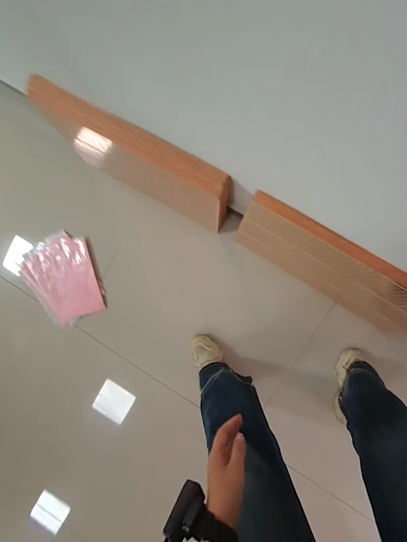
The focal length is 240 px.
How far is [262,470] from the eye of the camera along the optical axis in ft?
1.704

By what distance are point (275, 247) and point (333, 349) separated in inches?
18.09

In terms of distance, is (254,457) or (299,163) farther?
(299,163)

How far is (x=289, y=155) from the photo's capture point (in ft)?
2.294

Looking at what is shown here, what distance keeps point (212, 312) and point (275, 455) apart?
45.4cm

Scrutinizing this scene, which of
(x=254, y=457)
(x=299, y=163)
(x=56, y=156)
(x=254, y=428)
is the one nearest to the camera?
(x=254, y=457)

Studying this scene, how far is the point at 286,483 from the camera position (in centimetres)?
52.1

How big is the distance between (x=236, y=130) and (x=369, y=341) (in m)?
0.812

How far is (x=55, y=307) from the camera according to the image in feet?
3.091

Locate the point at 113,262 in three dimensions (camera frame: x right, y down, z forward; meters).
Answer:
(-0.334, -0.032, 0.902)

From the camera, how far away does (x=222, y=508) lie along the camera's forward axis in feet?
1.080

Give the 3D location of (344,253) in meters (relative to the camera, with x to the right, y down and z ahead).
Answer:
(0.312, -0.038, 0.539)

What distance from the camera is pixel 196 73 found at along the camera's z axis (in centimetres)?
63.8

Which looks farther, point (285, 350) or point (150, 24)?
point (285, 350)

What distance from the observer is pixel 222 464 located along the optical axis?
36.1cm

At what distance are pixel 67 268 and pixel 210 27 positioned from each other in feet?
2.816

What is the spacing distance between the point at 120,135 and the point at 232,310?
0.663 m

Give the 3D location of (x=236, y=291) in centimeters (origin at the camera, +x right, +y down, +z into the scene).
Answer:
(12.6, 7.7, 92.8)

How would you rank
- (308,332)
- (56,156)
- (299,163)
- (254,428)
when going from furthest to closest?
(56,156) → (308,332) → (299,163) → (254,428)

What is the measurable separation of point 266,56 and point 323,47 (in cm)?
13.2

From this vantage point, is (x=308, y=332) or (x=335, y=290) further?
(x=308, y=332)

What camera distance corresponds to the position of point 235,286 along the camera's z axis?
926 mm

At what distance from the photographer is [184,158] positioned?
1.872ft
